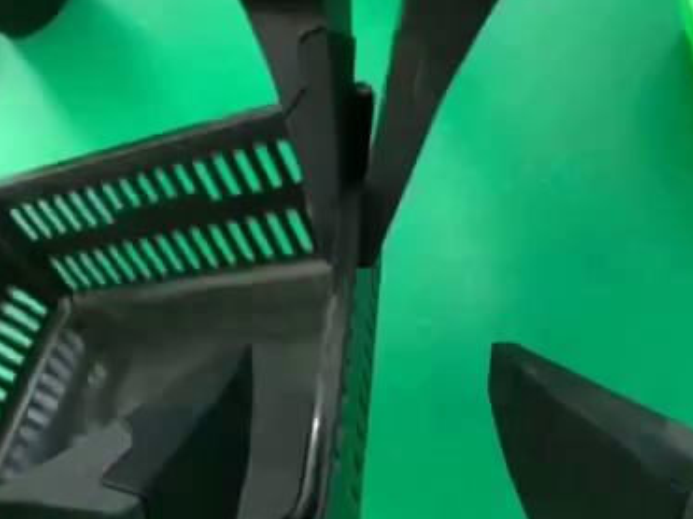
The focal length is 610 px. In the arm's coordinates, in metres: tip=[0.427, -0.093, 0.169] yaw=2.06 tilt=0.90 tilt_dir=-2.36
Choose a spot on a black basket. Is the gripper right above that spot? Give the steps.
Black basket: pixel (131, 262)
Where the gripper would land: (485, 501)
Gap right in the image ~ -0.105 m
Gap up in the image ~ 0.073 m
Image right, in the arm's axes = (cos(yaw), sin(yaw)) = (cos(2.06), sin(2.06)) = (-0.470, 0.883)
Image up, in the arm's axes = (-sin(yaw), cos(yaw)) = (-0.883, -0.470)
Move = gap right * image right + gap up * image up = -0.105 * (-0.470, 0.883) + 0.073 * (-0.883, -0.470) = (-0.015, -0.127) m
New position = tip + move = (0.427, -0.093) + (-0.015, -0.127) = (0.412, -0.220) m
Length of the move = sqrt((-0.015)**2 + (-0.127)**2) = 0.128 m
Lined up (within 0.02 m)? 0.128 >= 0.02, so no
